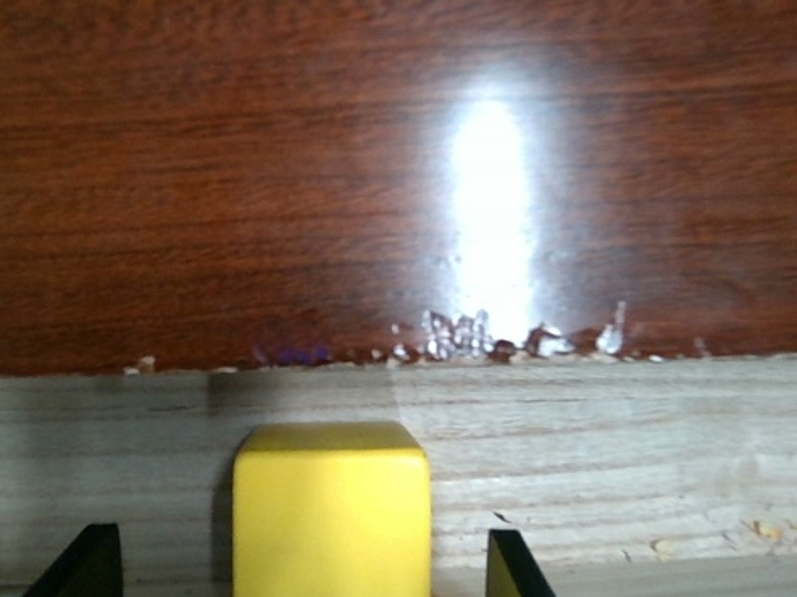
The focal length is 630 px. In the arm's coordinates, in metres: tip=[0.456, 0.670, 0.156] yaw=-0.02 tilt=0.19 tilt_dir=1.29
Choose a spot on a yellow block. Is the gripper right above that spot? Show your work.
Yellow block: pixel (331, 499)
Where the gripper would land: (309, 544)
Gap right in the picture: about 0.006 m
Gap up in the picture: about 0.012 m
Picture right, in the arm's axes = (cos(yaw), sin(yaw)) = (cos(-0.02), sin(-0.02)) = (1.000, -0.020)
Picture up, in the arm's axes = (-sin(yaw), cos(yaw)) = (0.020, 1.000)
Move = gap right * picture right + gap up * picture up = 0.006 * (1.000, -0.020) + 0.012 * (0.020, 1.000) = (0.006, 0.012) m
Goal = tip + move = (0.456, 0.670) + (0.006, 0.012) = (0.462, 0.682) m
Distance to move = sqrt(0.006^2 + 0.012^2) = 0.013 m
Lined up (within 0.02 m)? 0.013 < 0.02, so yes
